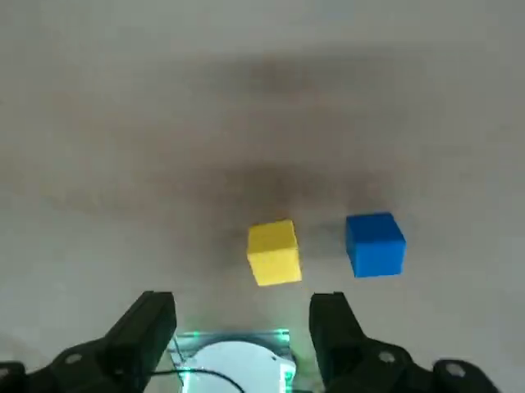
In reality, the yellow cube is 0.054 m wide.
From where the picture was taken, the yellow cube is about 0.325 m away.
